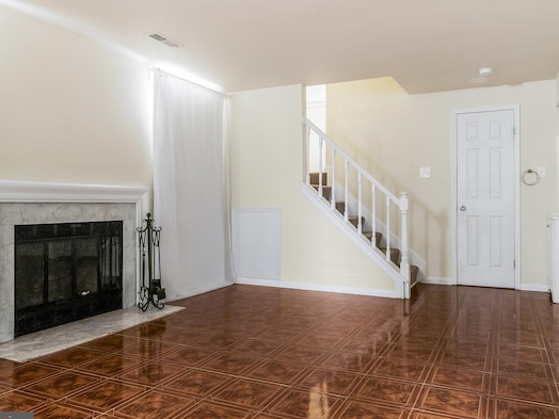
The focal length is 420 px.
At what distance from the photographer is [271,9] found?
3.01 meters

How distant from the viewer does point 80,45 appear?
11.9 ft

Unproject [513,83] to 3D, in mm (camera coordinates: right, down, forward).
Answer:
(2719, -1461, 4733)

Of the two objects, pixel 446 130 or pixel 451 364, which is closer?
pixel 451 364

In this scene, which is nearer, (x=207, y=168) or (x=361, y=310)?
(x=361, y=310)

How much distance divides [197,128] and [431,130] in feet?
9.46

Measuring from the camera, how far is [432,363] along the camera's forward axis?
2.57 metres

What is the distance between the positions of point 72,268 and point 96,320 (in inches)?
19.5

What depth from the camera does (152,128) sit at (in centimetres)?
434

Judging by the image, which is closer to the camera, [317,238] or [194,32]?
[194,32]

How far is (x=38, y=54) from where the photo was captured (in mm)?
3337

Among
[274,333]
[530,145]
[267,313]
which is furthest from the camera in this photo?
[530,145]

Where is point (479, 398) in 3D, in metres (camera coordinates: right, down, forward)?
(1.01, 0.96, 2.08)

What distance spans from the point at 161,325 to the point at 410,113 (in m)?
3.90

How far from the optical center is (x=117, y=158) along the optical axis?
158 inches

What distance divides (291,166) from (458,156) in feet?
6.77

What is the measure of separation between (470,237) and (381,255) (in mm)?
1304

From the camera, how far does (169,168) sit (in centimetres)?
444

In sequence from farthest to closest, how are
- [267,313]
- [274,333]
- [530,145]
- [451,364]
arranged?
[530,145]
[267,313]
[274,333]
[451,364]

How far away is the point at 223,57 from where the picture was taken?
4053mm

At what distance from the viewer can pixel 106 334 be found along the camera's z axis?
3.30 meters

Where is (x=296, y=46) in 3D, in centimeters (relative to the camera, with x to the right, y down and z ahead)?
(15, -146, 374)

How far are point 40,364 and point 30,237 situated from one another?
3.40ft
